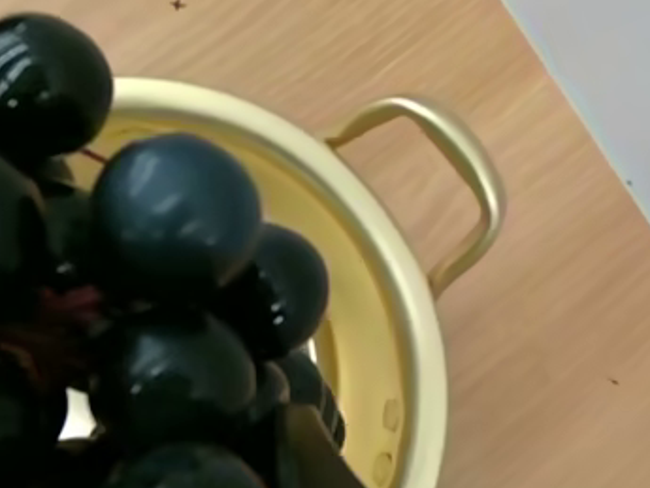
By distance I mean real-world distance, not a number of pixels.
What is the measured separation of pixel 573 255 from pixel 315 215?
139 mm

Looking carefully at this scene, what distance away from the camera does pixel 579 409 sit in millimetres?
288

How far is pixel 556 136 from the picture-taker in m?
0.301

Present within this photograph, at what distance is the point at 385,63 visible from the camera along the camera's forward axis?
0.944 feet

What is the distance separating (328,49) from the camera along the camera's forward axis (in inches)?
11.14

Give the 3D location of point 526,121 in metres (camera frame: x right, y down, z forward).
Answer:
(0.082, -0.050, 0.299)

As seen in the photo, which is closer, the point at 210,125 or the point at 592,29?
the point at 210,125

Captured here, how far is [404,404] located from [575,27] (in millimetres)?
179

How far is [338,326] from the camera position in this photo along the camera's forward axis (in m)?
0.206

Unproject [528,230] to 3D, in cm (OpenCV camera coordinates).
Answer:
(8.1, -0.5, 29.3)

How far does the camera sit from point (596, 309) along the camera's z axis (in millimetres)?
295

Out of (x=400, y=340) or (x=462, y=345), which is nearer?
(x=400, y=340)

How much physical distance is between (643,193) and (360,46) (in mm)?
131

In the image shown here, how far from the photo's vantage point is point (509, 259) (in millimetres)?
289

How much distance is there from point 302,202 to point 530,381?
0.135 meters

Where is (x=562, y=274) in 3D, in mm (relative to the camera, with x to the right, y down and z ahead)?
(95, 12, 294)

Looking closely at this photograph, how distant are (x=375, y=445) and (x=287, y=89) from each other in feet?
0.460

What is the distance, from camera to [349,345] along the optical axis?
8.11 inches

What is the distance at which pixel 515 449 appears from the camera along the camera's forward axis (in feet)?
0.919

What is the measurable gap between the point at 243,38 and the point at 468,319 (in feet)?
0.450
